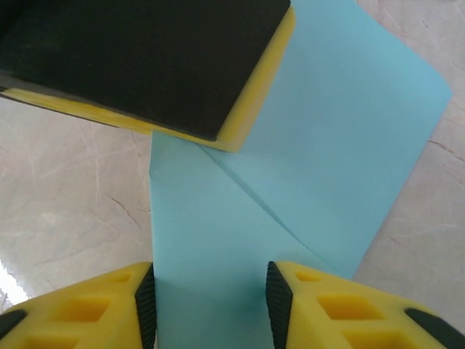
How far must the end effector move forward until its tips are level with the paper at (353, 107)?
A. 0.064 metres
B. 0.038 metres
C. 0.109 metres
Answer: A.
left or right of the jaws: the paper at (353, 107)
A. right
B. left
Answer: A.
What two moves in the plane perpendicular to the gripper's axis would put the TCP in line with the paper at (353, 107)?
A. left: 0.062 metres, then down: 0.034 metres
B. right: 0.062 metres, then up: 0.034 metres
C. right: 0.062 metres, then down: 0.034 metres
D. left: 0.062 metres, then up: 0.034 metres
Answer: B.
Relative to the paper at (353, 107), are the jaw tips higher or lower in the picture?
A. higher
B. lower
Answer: B.
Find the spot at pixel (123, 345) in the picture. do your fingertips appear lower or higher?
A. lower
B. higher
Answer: B.
